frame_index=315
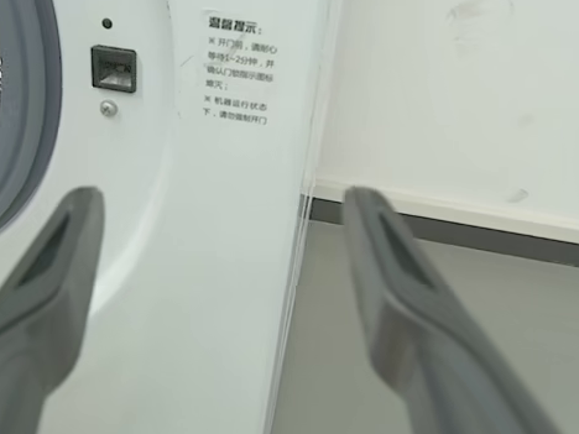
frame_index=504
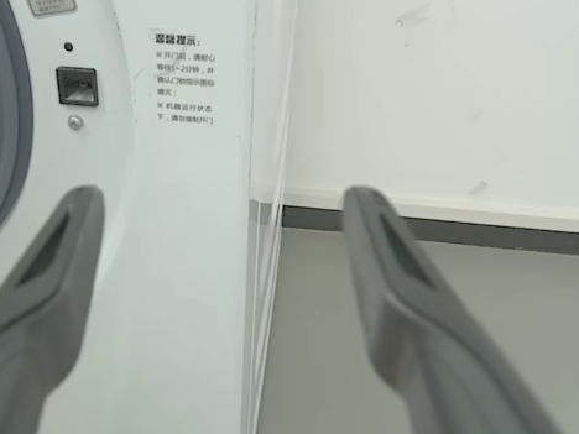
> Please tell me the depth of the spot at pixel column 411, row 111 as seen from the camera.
Roughly 0.935 meters.
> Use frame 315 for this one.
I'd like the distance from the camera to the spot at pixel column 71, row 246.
The spot at pixel column 71, row 246 sits about 0.091 meters away.
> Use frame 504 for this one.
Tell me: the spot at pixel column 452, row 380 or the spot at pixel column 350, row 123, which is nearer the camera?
I'd say the spot at pixel column 452, row 380.
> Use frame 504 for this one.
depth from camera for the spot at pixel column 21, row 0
Estimated at 0.296 meters.
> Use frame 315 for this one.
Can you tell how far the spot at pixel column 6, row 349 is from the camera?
The spot at pixel column 6, row 349 sits about 0.075 meters away.
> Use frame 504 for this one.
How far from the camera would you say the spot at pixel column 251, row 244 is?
Roughly 0.361 meters.
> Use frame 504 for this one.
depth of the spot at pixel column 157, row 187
0.331 meters or so.
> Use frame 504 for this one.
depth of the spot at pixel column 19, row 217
0.377 meters.
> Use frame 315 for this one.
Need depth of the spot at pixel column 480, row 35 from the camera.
0.827 meters, roughly.
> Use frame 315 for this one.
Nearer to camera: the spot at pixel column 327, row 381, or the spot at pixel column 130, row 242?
Looks like the spot at pixel column 130, row 242.
